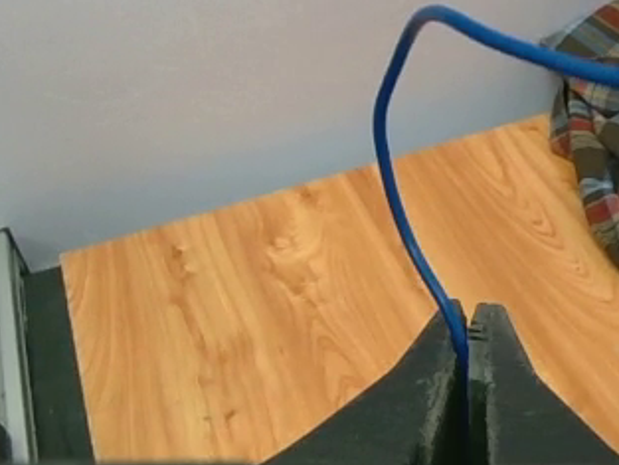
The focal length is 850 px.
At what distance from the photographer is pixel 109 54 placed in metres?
0.71

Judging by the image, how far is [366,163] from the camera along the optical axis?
2.784ft

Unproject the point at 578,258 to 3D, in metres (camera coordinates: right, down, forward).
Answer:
(0.218, 0.022, 0.667)

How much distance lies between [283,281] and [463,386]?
1.955 feet

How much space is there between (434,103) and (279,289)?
25.8cm

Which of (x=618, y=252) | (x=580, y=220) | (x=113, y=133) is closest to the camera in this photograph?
(x=618, y=252)

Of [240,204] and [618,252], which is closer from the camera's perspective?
[618,252]

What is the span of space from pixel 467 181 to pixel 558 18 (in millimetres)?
199

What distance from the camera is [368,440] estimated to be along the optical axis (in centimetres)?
8.7

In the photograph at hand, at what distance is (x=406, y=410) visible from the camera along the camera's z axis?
95mm

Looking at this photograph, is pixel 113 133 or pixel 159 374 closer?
pixel 159 374

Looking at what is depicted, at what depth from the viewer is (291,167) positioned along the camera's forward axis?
2.714 feet

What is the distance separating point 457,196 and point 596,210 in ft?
0.42

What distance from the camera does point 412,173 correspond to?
0.77 m

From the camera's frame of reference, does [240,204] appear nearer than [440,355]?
No

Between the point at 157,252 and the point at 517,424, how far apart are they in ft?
2.20

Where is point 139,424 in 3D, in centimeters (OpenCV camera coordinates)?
(-10.9, 12.9, 61.7)

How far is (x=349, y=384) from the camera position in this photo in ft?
2.00

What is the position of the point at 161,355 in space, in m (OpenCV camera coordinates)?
(-0.102, 0.089, 0.661)

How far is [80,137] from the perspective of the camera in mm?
751

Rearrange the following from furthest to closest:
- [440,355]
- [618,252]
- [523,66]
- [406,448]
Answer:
1. [523,66]
2. [618,252]
3. [440,355]
4. [406,448]

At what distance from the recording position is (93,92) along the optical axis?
0.73m

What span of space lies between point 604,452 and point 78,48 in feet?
2.20
